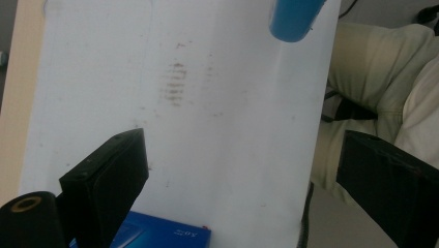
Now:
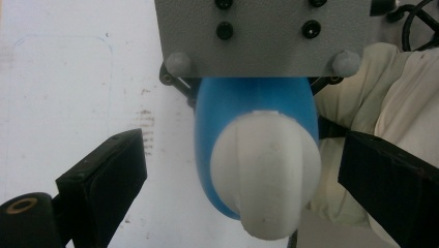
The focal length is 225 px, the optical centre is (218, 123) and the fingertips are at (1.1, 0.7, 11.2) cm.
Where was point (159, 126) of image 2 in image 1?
[190, 79]
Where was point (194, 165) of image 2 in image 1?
[220, 120]
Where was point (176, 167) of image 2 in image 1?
[202, 120]
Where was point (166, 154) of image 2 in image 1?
[194, 107]
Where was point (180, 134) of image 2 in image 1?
[210, 89]
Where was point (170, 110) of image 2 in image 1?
[202, 64]
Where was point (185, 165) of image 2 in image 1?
[212, 119]
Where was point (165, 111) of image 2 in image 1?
[197, 65]
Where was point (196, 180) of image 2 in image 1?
[220, 134]
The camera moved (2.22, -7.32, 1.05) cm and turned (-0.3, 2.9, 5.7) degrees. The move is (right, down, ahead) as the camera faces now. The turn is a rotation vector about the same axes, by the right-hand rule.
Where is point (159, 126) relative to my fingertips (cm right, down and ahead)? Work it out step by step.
Same point in image 1: (190, 79)
Lens distortion: small
Corrected for the turn = (190, 79) rotated by (0.3, -2.9, -5.7) degrees = (174, 81)
Shift in y = 81 − 126 = -45 px
Pixels from centre = 81 − 123 = -42 px
Depth = (focal length × move down − pixels from centre × move ahead) ÷ shift = (225 × (-7.32) − (-42) × 1.05) ÷ (-45) = (-1647 − (-44.1)) ÷ (-45) = -1602.9 ÷ (-45) = 35.6 cm
Right of the camera = (x − centre x) × depth ÷ focal length = (159 − 218) × 35.6 ÷ 225 = -9.3 cm
Down from the camera = (y − centre y) × depth ÷ focal length = (126 − 123) × 35.6 ÷ 225 = 0.5 cm
Offset = (right, down, depth) − fingertips = (-9.3, 0.5, 35.6) − (1.1, 0.7, 11.2) = (-10.4, -0.2, 24.4) cm
Between the fingers? no
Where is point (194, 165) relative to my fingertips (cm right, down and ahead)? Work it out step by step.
Same point in image 1: (220, 120)
Lens distortion: small
Corrected for the turn = (220, 120) rotated by (0.3, -2.9, -5.7) degrees = (208, 119)
Shift in y = 119 − 165 = -46 px
Pixels from centre = 119 − 123 = -4 px
Depth = (focal length × move down − pixels from centre × move ahead) ÷ shift = (225 × (-7.32) − (-4) × 1.05) ÷ (-46) = (-1647 − (-4.2)) ÷ (-46) = -1642.8 ÷ (-46) = 35.7 cm
Right of the camera = (x − centre x) × depth ÷ focal length = (194 − 218) × 35.7 ÷ 225 = -3.8 cm
Down from the camera = (y − centre y) × depth ÷ focal length = (165 − 123) × 35.7 ÷ 225 = 6.7 cm
Offset = (right, down, depth) − fingertips = (-3.8, 6.7, 35.7) − (1.1, 0.7, 11.2) = (-4.9, 6.0, 24.5) cm
Between the fingers? no
